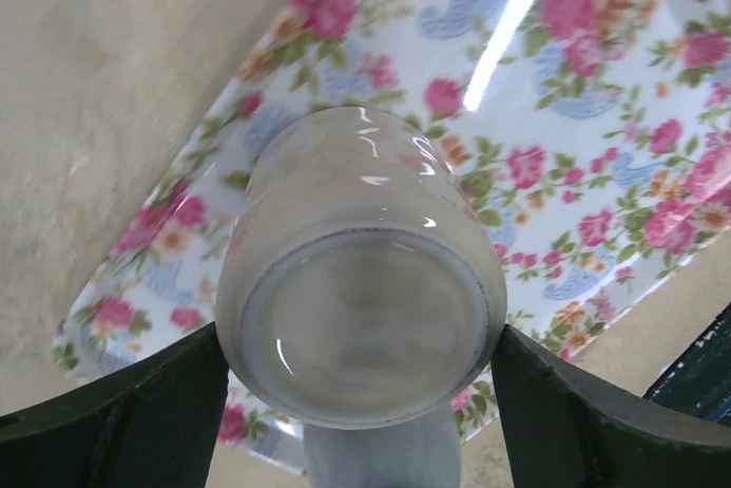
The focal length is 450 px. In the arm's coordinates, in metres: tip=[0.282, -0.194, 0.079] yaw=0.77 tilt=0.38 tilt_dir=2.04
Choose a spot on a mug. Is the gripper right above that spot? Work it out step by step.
Mug: pixel (362, 301)
Going straight down, the gripper lands at: (362, 331)
Gap right in the image ~ -0.002 m
Gap up in the image ~ 0.028 m
Image right, in the arm's axes = (cos(yaw), sin(yaw)) = (cos(0.77), sin(0.77)) = (0.718, 0.696)
Image up, in the arm's axes = (-sin(yaw), cos(yaw)) = (-0.696, 0.718)
Move = gap right * image right + gap up * image up = -0.002 * (0.718, 0.696) + 0.028 * (-0.696, 0.718) = (-0.021, 0.019) m
Target = tip + move = (0.282, -0.194) + (-0.021, 0.019) = (0.261, -0.175) m
Length of the move = sqrt((-0.021)**2 + 0.019**2) = 0.028 m
Lined up (within 0.02 m)? 0.028 >= 0.02, so no
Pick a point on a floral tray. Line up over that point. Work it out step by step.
Floral tray: pixel (598, 111)
Going straight down, the gripper lands at: (362, 331)
Gap right in the image ~ 0.107 m
Gap up in the image ~ 0.057 m
Image right, in the arm's axes = (cos(yaw), sin(yaw)) = (cos(0.77), sin(0.77)) = (0.718, 0.696)
Image up, in the arm's axes = (-sin(yaw), cos(yaw)) = (-0.696, 0.718)
Move = gap right * image right + gap up * image up = 0.107 * (0.718, 0.696) + 0.057 * (-0.696, 0.718) = (0.037, 0.115) m
Target = tip + move = (0.282, -0.194) + (0.037, 0.115) = (0.319, -0.079) m
Length of the move = sqrt(0.037**2 + 0.115**2) = 0.121 m
Lined up before the move (within 0.02 m)? 0.121 >= 0.02, so no
